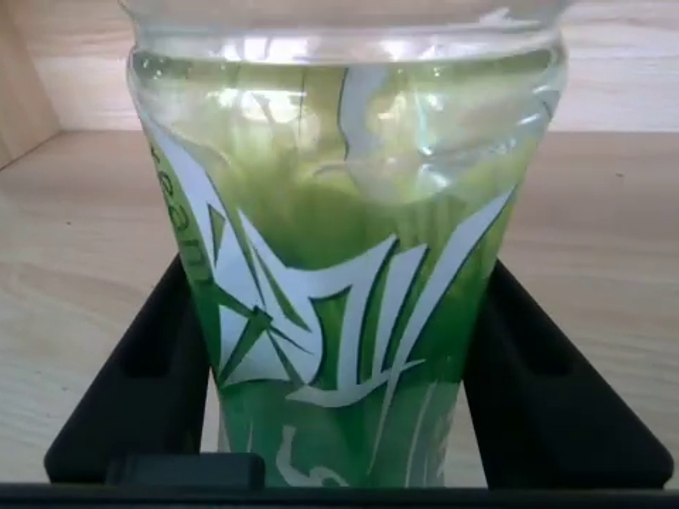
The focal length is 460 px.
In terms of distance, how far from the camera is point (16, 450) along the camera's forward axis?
183 mm

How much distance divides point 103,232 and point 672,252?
330mm

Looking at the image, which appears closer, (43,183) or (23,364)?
(23,364)

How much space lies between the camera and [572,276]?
9.42 inches

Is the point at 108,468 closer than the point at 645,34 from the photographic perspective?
Yes

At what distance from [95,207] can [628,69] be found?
38.2 centimetres

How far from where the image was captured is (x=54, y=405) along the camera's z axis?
198 millimetres

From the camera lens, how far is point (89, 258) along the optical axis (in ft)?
0.920

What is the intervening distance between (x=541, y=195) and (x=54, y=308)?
294 mm

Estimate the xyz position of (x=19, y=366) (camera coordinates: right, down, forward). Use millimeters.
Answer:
(-159, 56, 216)

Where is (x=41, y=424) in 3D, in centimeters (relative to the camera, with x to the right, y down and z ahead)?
(-13.0, 7.5, 19.1)

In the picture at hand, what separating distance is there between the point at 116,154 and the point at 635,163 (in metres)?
0.401

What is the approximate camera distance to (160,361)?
0.085m

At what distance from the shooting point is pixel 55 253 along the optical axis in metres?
0.288

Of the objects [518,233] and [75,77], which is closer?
[518,233]

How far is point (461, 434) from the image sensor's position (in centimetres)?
18.1

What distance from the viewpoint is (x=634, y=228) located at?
26.5 centimetres

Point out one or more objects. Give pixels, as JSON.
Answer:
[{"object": "label", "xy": [341, 283]}]
